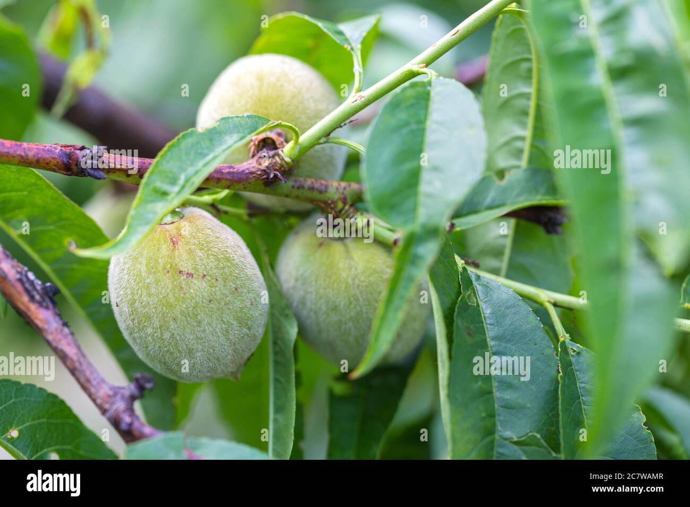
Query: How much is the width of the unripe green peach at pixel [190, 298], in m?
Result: 0.038
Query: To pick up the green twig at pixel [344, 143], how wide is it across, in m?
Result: 0.002
